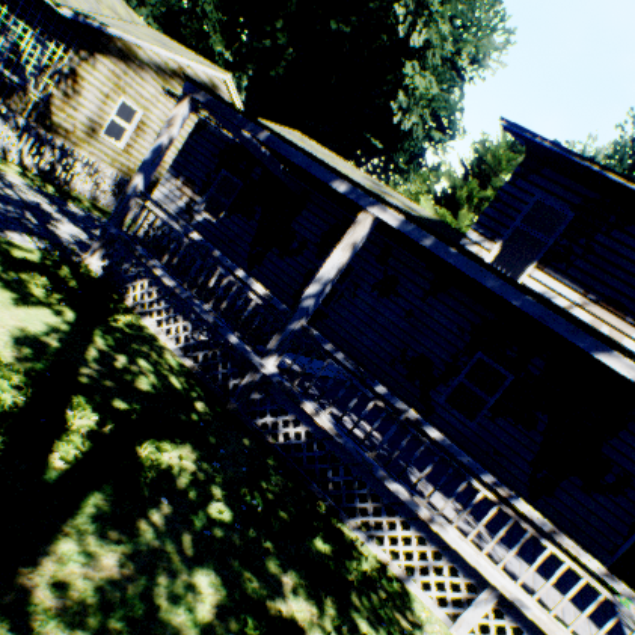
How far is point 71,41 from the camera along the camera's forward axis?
16.5 meters

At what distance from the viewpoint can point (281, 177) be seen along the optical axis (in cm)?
1385

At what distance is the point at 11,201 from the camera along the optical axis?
1156cm

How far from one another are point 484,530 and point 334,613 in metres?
4.08

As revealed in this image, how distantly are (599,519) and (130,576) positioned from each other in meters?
10.1

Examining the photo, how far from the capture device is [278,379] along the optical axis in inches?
322

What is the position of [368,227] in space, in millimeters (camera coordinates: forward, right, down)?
(8192, 850, -1458)

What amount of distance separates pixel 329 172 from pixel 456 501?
6334mm

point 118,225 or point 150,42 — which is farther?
point 150,42

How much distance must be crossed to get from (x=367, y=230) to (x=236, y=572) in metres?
5.58

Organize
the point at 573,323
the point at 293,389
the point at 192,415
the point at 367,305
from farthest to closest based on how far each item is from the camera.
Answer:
1. the point at 367,305
2. the point at 293,389
3. the point at 192,415
4. the point at 573,323

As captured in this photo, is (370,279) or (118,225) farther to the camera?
(370,279)

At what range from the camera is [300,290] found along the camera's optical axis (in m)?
14.2

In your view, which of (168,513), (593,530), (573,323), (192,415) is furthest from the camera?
(593,530)

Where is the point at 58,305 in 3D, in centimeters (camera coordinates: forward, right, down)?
(805, -428, -17)

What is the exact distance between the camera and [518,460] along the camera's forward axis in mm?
10950

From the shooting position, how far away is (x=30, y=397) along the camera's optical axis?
210 inches

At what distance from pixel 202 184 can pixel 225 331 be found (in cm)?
918

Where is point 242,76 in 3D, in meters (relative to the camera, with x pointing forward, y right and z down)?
(47.19, -6.95, -21.96)

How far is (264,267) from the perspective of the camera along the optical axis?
1489cm

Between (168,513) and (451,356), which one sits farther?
(451,356)

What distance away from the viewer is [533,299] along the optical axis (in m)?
6.80

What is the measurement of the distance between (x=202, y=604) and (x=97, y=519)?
126 cm
